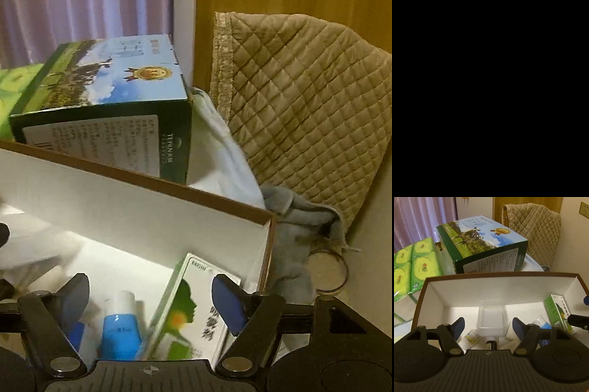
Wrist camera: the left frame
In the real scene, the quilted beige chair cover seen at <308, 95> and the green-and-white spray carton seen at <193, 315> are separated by 17 inches, point to point.
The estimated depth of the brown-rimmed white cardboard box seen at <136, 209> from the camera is 9 inches.
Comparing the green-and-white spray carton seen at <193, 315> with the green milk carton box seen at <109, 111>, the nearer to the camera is the green-and-white spray carton.
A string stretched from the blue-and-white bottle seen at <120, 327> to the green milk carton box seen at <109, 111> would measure 8 inches.
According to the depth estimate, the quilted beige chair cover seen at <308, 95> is 19 inches from the camera.
